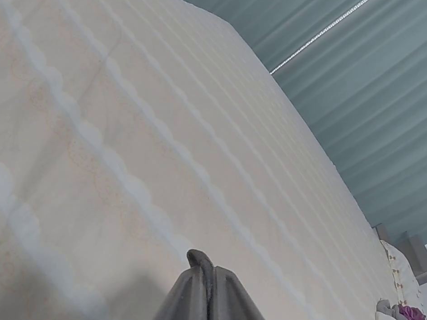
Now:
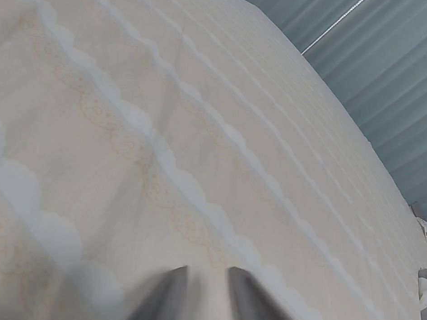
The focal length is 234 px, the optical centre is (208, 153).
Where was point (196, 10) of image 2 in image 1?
[142, 26]
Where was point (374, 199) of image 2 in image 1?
[332, 233]
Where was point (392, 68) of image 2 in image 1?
[363, 90]
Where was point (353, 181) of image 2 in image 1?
[307, 217]
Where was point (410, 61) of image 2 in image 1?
[382, 84]
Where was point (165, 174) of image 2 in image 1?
[26, 249]
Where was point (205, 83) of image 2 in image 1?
[118, 119]
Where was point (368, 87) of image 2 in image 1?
[338, 108]
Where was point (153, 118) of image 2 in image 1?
[26, 176]
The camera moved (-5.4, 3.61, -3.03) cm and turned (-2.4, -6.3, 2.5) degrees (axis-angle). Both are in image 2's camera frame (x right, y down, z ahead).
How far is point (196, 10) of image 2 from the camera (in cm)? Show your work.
Same point in image 1: (142, 26)
Lens distortion: too large to triangulate
Depth by eye ≈ 36.4 cm
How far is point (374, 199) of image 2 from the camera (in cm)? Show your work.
Same point in image 1: (332, 233)
Lens distortion: too large to triangulate
Depth by eye ≈ 45.9 cm
